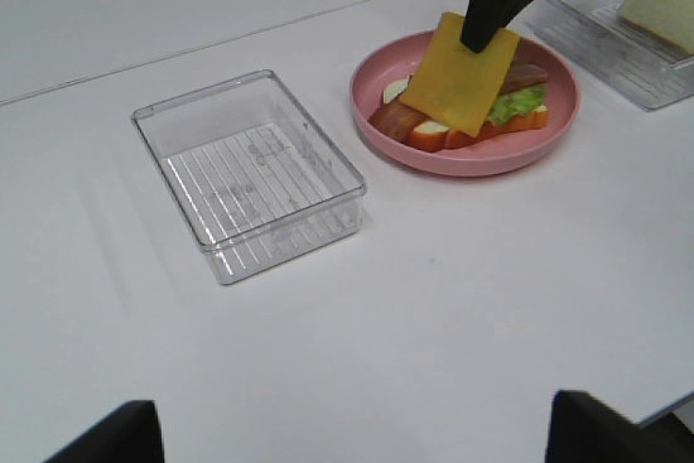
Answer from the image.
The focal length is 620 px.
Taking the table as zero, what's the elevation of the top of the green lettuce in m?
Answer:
0.029
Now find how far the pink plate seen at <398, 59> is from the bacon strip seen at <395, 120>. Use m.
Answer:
0.113
